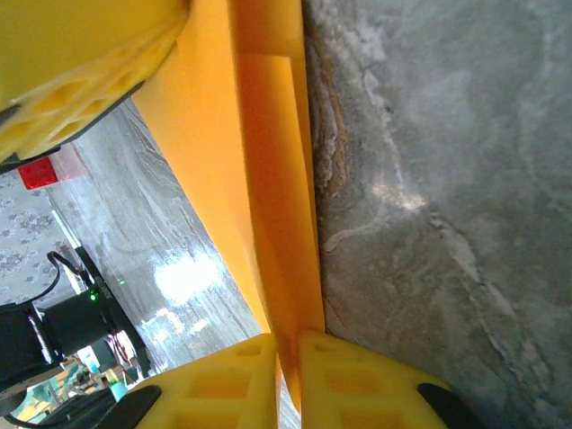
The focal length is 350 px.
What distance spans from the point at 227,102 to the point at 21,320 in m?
0.424

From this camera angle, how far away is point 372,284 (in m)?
0.069

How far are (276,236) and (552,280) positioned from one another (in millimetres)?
49

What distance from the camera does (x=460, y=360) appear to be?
0.059 m

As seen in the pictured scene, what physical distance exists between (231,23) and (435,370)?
0.238 feet

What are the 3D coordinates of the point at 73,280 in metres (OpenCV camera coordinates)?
(-0.318, 0.098, 0.521)

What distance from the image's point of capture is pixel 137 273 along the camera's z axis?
0.811 feet

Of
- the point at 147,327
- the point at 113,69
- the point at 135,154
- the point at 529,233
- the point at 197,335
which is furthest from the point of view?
the point at 147,327

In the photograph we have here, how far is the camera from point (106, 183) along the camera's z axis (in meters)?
0.217

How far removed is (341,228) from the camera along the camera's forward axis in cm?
7.0

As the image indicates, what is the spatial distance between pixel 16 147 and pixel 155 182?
69 mm

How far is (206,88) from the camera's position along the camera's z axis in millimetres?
77

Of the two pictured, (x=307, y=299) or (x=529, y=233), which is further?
(x=307, y=299)

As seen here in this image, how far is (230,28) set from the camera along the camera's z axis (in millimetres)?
62

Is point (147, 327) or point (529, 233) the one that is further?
point (147, 327)

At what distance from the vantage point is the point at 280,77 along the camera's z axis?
6.2cm

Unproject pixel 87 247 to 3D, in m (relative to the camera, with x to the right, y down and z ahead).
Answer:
(-0.241, 0.040, 0.424)

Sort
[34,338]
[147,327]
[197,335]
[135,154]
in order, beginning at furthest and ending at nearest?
[34,338]
[147,327]
[197,335]
[135,154]

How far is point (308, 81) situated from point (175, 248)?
0.376 feet

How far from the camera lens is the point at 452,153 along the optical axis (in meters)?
0.047

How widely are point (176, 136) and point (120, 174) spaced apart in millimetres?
94

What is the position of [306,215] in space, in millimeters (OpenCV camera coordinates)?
(4, 0, 71)

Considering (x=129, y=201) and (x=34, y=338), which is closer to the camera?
(x=129, y=201)
